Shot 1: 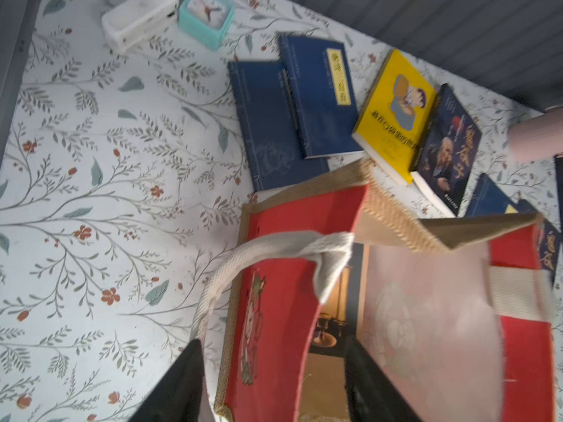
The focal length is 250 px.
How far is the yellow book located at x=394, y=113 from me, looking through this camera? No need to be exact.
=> 47 cm.
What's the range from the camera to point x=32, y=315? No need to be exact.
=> 26 cm.
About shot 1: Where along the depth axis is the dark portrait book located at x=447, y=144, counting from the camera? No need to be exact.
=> 51 cm.
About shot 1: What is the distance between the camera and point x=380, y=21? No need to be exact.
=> 49 cm.
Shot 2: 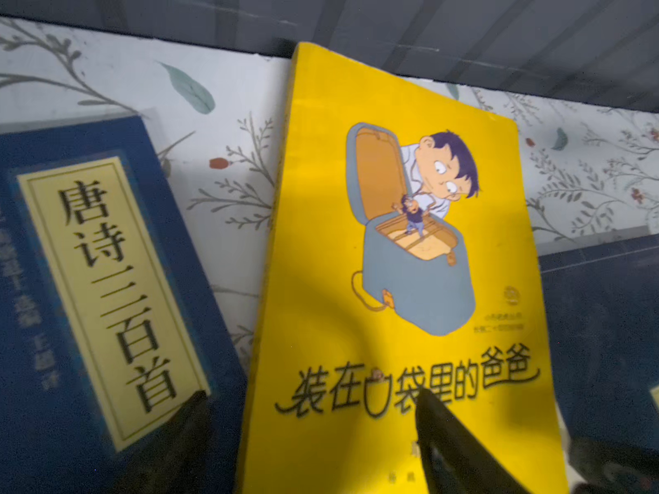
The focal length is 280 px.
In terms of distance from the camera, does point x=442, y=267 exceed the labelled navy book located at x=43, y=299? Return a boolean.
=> True
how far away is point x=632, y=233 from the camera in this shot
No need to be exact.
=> 24 cm.
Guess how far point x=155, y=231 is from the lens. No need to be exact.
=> 10 cm.
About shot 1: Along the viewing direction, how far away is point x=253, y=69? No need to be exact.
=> 38 cm.
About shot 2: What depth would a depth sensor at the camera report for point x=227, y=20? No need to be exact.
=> 15 cm.
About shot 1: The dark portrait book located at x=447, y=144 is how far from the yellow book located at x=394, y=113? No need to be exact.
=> 13 cm.
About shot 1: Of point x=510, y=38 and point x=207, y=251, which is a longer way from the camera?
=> Point x=510, y=38.
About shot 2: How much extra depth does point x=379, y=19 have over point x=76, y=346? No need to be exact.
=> 8 cm.
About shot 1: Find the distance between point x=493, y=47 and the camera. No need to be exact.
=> 52 cm.
